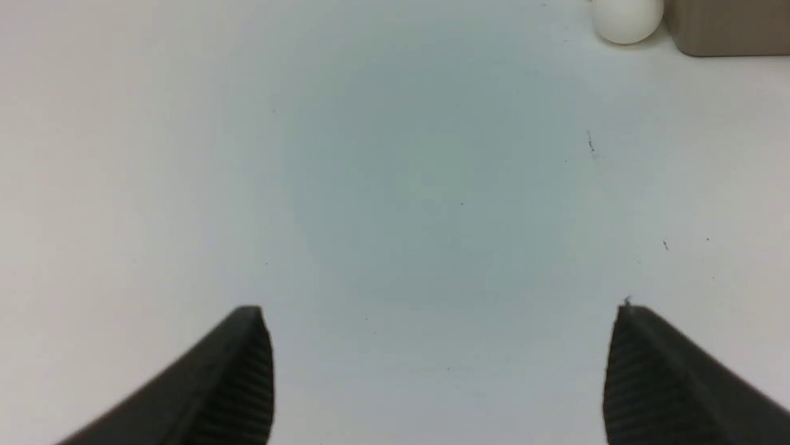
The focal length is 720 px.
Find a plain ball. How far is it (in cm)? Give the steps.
Location: (627, 2)
Endpoints: (592, 7), (663, 7)
Apparent size = 663 − 592 = 71 px
True size ≈ 4.0 cm
Depth = focal length × true size / apparent size = 720 × 4.0 / 71 = 40.6 cm
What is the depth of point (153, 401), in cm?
8.5
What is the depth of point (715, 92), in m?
0.407
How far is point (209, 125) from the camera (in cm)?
39.9
